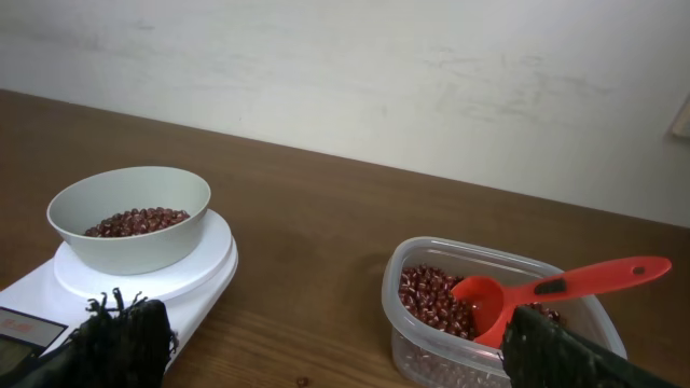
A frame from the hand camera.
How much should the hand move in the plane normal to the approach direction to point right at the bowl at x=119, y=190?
217 mm to the left / 66 mm down

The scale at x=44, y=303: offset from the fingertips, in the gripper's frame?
229 mm to the left / 117 mm down / 134 mm forward

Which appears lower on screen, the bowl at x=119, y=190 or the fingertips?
the fingertips

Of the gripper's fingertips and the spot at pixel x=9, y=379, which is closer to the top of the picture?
the gripper's fingertips

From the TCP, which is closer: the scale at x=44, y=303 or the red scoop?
the red scoop

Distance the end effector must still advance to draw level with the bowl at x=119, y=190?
approximately 234 mm

